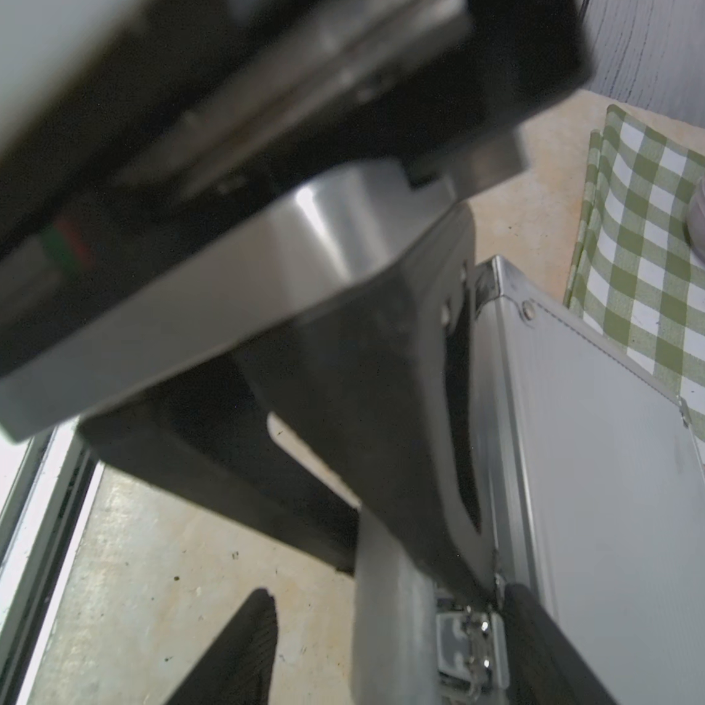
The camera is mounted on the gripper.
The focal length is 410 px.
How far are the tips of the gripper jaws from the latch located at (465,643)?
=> 1.8 cm.
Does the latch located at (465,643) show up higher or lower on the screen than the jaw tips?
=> Lower.
